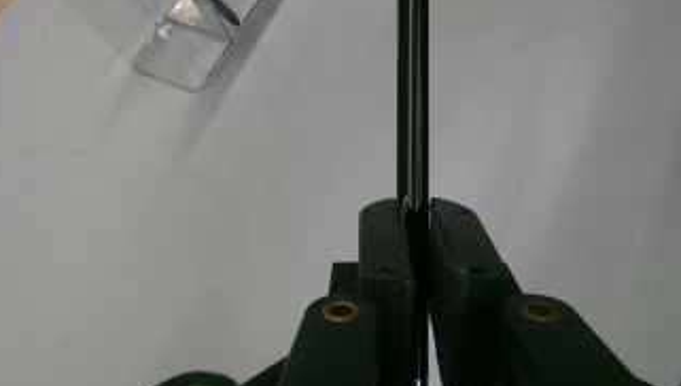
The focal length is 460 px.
relative depth pixel (155, 325) wrt pixel (629, 346): 4.6 cm.
distance camera to pixel (342, 198): 25.4 cm.
pixel (612, 234) distance from lens: 22.0 cm.
